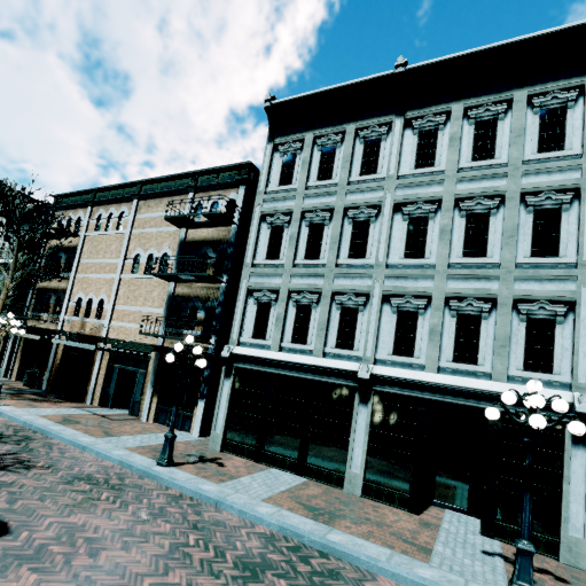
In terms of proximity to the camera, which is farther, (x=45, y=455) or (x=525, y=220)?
(x=525, y=220)

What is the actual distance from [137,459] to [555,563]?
1039 centimetres

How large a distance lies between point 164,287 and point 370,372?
10.9 m

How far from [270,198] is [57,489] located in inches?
448

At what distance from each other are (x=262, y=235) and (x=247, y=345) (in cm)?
431

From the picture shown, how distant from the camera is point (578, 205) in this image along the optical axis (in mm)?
10197

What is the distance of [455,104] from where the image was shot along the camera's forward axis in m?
12.2

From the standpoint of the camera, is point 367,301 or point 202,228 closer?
point 367,301

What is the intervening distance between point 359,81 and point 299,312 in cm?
817

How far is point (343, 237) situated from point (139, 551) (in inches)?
408

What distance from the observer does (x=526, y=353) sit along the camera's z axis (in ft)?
31.9

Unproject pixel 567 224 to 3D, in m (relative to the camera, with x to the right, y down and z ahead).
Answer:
(7.04, -1.74, 10.15)

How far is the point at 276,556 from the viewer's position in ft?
20.3

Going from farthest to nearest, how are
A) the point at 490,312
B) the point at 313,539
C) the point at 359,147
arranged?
the point at 359,147
the point at 490,312
the point at 313,539

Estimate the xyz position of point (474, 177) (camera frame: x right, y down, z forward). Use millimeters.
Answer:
(5245, -3340, 11378)

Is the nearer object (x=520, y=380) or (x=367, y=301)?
(x=520, y=380)

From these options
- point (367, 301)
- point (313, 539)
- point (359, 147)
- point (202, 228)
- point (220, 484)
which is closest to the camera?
point (313, 539)

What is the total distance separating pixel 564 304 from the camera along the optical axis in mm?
9691

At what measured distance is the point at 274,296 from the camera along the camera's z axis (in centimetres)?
1325

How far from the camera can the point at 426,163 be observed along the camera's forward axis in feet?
40.4

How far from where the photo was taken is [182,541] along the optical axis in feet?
19.9

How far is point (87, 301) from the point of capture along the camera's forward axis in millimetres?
19536

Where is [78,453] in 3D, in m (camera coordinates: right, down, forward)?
(-6.14, 4.60, 9.81)
